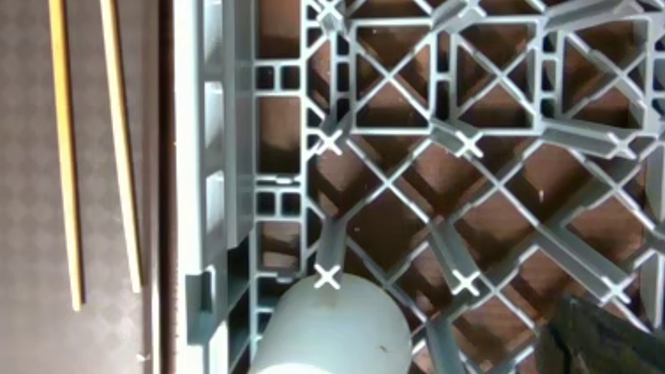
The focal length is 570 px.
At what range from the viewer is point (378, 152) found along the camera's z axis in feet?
1.017

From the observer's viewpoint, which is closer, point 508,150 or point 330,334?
point 330,334

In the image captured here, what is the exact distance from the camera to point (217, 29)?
0.241 meters

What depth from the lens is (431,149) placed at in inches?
12.25

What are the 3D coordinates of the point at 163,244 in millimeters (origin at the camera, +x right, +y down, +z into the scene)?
(-99, 33, 328)

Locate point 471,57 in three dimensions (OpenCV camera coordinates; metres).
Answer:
(0.070, -0.066, 0.297)

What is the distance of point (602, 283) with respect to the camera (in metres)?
0.236

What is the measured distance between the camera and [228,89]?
0.837 feet

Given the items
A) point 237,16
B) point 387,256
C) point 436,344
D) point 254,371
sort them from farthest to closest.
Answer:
point 387,256 > point 436,344 > point 237,16 > point 254,371

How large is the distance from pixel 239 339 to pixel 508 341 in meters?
0.145

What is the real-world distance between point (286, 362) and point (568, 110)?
0.601 feet

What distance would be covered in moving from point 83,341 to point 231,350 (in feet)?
0.349

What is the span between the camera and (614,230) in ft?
1.024

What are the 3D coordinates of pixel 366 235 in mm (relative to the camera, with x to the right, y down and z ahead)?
(17, 26, 322)

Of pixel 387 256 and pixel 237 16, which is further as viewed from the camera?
pixel 387 256

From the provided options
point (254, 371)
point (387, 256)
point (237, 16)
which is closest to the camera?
point (254, 371)

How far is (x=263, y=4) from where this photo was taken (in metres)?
0.300

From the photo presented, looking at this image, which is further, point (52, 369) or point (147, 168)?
point (52, 369)

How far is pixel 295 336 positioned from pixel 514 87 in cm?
16.0

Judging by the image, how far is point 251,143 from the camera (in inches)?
11.73

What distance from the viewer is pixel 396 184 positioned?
0.993 ft

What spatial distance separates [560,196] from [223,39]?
0.626 ft

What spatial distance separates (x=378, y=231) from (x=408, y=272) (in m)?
0.027
